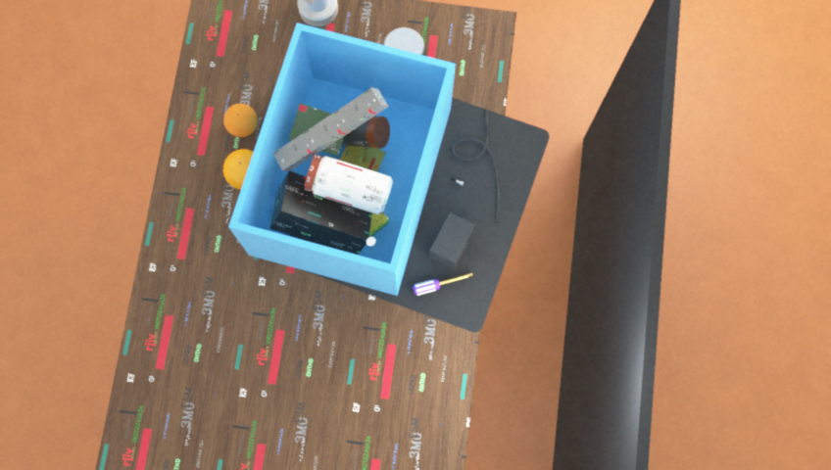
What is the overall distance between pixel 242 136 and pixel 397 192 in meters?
0.326

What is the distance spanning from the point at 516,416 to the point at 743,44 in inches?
49.19

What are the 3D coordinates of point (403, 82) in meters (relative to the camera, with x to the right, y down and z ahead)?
(-0.024, -0.294, 1.881)

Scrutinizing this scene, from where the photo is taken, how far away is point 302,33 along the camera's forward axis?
178.9 centimetres

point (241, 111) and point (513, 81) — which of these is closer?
point (241, 111)

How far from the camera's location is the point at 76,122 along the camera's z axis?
272.6 cm

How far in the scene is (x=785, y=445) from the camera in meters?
2.522

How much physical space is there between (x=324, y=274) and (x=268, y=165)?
0.775 feet

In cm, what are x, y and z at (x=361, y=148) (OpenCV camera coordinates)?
(-10.7, -17.0, 190.9)

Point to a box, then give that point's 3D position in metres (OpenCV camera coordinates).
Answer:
(452, 241), at (0.070, 0.012, 1.843)

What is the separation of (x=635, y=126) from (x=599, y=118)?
1.691ft

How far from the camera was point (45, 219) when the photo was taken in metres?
2.658

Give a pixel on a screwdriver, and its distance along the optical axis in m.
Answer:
(436, 284), 1.866 m

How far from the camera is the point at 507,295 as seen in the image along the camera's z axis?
8.574ft

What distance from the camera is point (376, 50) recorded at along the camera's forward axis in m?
1.769

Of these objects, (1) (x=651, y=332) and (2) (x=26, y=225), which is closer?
(1) (x=651, y=332)

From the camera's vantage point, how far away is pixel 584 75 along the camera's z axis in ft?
9.078

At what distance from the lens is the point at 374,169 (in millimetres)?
1893

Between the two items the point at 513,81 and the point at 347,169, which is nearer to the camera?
the point at 347,169
